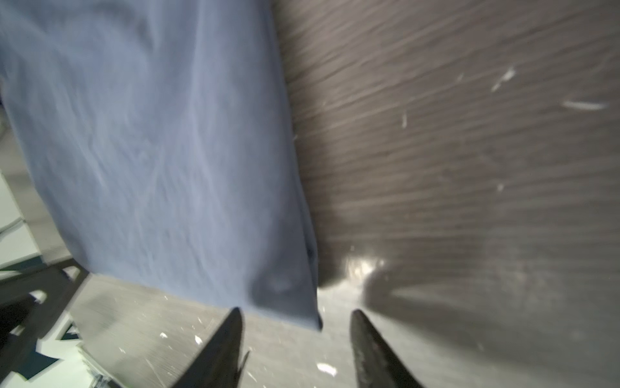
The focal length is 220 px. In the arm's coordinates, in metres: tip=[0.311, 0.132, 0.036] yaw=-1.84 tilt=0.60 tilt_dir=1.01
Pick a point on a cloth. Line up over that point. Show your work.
Cloth: at (160, 151)
Where the gripper would land: (320, 287)
Gap right in the image ≈ -0.081 m
Gap up in the image ≈ 0.063 m
Image right, in the arm's axes = (cos(yaw), sin(yaw)) = (cos(-1.84), sin(-1.84)) = (-0.266, -0.964)
Image up, in the arm's axes = (-sin(yaw), cos(yaw)) = (0.964, -0.266)
Move = gap right × image right + gap up × image up = -0.081 × (-0.266, -0.964) + 0.063 × (0.964, -0.266) = (0.082, 0.061) m
Target = tip + move = (0.311, 0.132) + (0.082, 0.061) = (0.393, 0.193) m
Length of the move = √(0.082² + 0.061²) = 0.102 m
Lined up before the move (within 0.02 m)? 0.102 ≥ 0.02, so no
